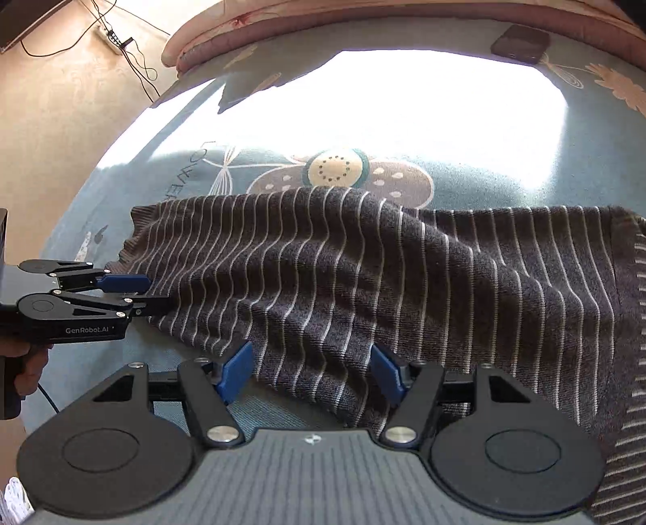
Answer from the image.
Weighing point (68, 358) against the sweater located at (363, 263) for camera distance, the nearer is the sweater located at (363, 263).
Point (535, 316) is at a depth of 0.142 m.
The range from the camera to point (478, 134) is 0.222 m.
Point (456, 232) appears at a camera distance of 0.187 m.
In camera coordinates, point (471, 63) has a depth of 0.275 m.
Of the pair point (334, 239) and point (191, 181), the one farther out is point (191, 181).
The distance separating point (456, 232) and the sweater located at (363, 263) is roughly 0.068 m.
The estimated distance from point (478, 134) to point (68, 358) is 0.551 m.
